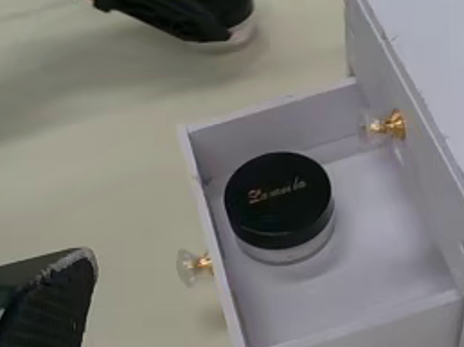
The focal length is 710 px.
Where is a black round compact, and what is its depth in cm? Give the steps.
Position in the image: (279, 196)
Opposite edges: (279, 153), (279, 263)
Span in the image = 263 - 153 = 110 px
True span ~ 5.5 cm
Distance from the camera = focal length * true span / span in the image = 710 * 5.5 / 110 = 35.5 cm
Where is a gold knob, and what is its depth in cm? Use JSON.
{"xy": [391, 124], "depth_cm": 30.3}
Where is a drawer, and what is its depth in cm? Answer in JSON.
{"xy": [400, 317], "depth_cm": 28.6}
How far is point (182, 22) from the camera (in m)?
0.442
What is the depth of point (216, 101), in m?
0.452
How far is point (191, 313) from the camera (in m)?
0.353
